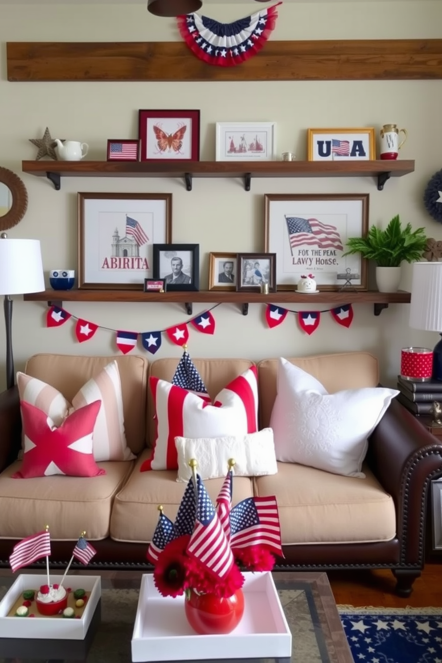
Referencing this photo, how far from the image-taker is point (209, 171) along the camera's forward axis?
9.23 feet

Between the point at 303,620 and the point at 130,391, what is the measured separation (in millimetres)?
1455

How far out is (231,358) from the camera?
309cm

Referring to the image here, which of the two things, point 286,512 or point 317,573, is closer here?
point 317,573

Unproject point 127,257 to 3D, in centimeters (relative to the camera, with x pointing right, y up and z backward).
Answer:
(-47, 38, -304)

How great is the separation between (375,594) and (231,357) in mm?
1292

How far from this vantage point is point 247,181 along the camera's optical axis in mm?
2930

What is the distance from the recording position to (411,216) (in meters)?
3.02

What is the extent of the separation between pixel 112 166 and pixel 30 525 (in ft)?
5.33

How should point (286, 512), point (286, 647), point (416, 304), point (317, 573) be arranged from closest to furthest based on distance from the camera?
point (286, 647) → point (317, 573) → point (286, 512) → point (416, 304)

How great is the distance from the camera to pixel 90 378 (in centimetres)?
285

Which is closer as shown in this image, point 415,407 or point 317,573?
point 317,573

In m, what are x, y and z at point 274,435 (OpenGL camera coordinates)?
(0.24, -0.47, -2.66)

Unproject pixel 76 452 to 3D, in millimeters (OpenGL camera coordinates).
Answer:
(-596, -498, -2469)

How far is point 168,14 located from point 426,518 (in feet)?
6.46

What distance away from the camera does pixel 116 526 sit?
2.26 metres

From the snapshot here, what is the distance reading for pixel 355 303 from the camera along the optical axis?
3.03m

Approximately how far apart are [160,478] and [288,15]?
2.26 meters

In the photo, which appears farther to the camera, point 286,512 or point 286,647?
point 286,512

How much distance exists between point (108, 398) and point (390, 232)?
1556mm

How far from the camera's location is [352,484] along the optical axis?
238cm

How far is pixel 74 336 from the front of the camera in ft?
10.2

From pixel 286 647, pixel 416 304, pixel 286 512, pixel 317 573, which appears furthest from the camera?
pixel 416 304
